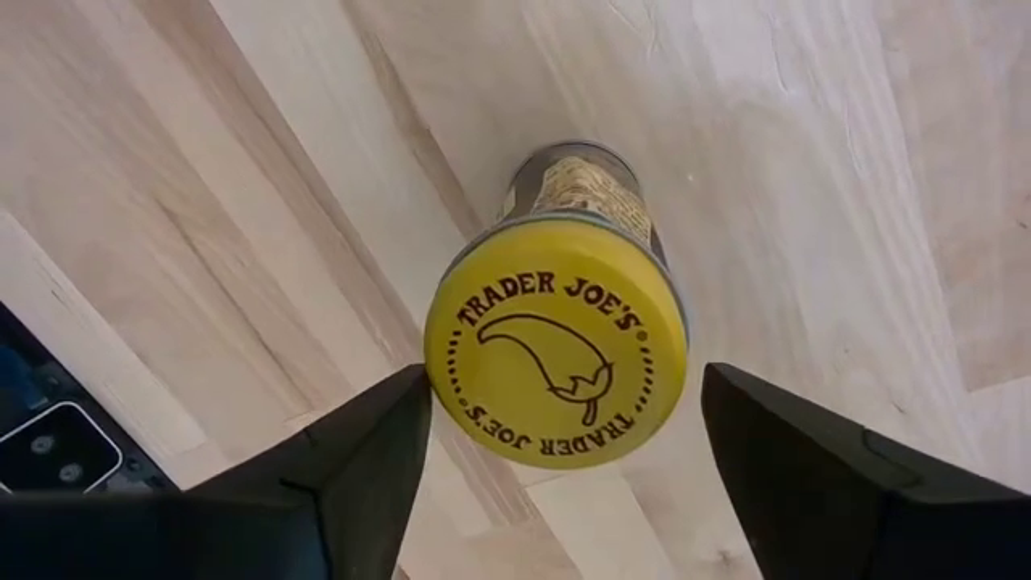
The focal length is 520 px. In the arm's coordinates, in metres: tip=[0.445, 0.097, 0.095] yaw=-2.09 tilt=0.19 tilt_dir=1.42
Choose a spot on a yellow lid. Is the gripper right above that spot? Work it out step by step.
Yellow lid: at (556, 332)
Going straight down, the gripper lands at: (566, 380)
Gap right in the picture ~ -0.002 m
Gap up in the picture ~ 0.018 m
Picture right, in the arm's axes = (cos(yaw), sin(yaw)) = (cos(-2.09), sin(-2.09)) = (-0.496, -0.868)
Picture up, in the arm's axes = (-sin(yaw), cos(yaw)) = (0.868, -0.496)
Move = gap right * picture right + gap up * picture up = -0.002 * (-0.496, -0.868) + 0.018 * (0.868, -0.496) = (0.017, -0.007) m
New position = tip + move = (0.445, 0.097) + (0.017, -0.007) = (0.462, 0.090) m
Distance to move = sqrt(0.017**2 + (-0.007)**2) = 0.018 m
Lined up (within 0.02 m)? 0.018 < 0.02, so yes
